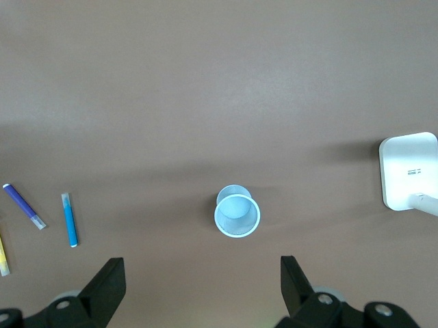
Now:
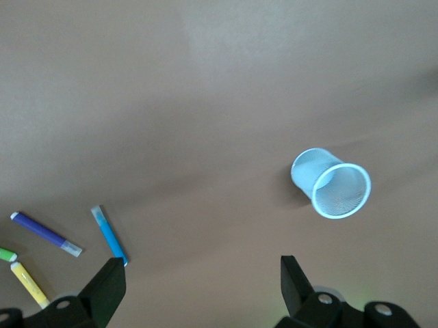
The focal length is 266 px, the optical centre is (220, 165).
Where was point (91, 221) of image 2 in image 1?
[59, 203]
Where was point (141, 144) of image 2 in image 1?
[110, 153]
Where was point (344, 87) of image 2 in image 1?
[263, 144]
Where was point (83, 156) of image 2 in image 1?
[67, 153]
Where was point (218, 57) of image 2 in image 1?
[175, 105]
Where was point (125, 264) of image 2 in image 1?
[74, 245]
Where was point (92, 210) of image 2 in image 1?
[62, 194]
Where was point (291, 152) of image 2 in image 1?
[219, 184]
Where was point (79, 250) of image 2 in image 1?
[44, 225]
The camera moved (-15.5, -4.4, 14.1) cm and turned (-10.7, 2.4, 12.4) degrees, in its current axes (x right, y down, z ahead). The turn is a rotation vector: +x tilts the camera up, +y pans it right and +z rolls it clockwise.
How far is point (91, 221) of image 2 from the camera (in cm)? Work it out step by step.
Match in image 1: (59, 203)
Lens distortion: small
Without the rotation = (59, 203) rotated by (10.7, -2.4, -12.4) degrees = (54, 189)
Shift in x = 54 - 91 = -37 px
Pixels from centre = 54 - 220 = -166 px
Depth = (focal length · move right - pixels from centre · move ahead) / shift = (266 · (-15.5) - (-166) · 14.1) / (-37) = (-4123 - (-2340.6)) / (-37) = -1782.4 / (-37) = 48.2 cm
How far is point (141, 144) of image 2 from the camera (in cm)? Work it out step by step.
Match in image 1: (110, 153)
Lens distortion: small
Without the rotation = (110, 153) rotated by (10.7, -2.4, -12.4) degrees = (89, 128)
Shift in x = 89 - 141 = -52 px
Pixels from centre = 89 - 220 = -131 px
Depth = (focal length · move right - pixels from centre · move ahead) / shift = (266 · (-15.5) - (-131) · 14.1) / (-52) = (-4123 - (-1847.1)) / (-52) = -2275.9 / (-52) = 43.8 cm
